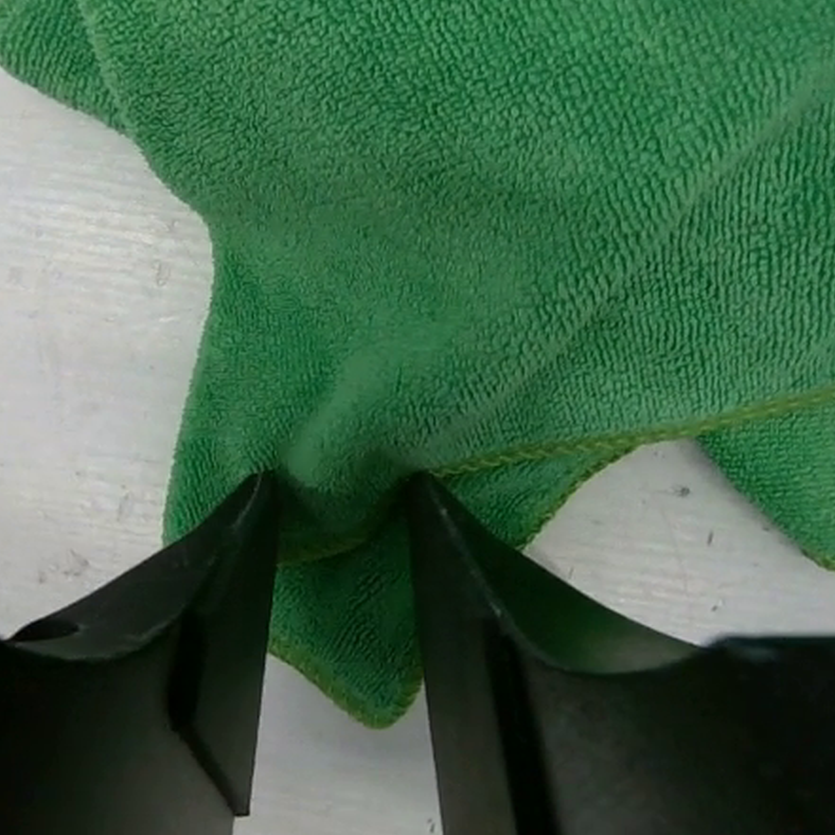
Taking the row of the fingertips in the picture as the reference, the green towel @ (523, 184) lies above it.
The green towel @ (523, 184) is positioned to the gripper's right.
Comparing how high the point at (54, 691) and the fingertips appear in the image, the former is lower.
